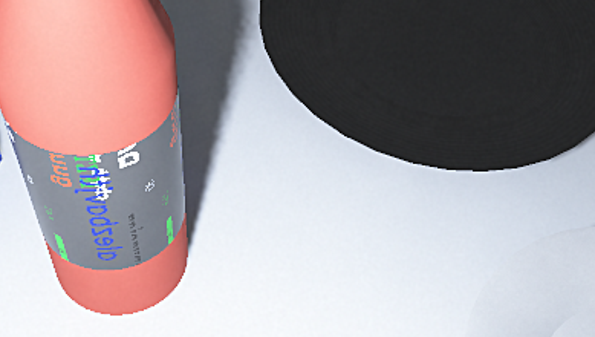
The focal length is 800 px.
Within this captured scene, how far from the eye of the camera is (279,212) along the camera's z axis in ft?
1.293

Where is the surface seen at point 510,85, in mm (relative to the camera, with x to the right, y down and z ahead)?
(122, -48, 455)

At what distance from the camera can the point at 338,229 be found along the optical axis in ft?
1.282

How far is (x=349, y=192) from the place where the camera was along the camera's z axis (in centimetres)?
40.5

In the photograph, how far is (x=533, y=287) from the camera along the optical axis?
36.6cm

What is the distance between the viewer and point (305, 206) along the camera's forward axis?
0.397 m

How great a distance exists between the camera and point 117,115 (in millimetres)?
252

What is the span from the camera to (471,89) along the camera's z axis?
0.450 metres

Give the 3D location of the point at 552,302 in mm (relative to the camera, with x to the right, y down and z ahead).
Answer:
(119, 62, 365)

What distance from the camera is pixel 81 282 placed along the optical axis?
0.334m

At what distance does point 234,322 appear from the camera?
1.169 ft
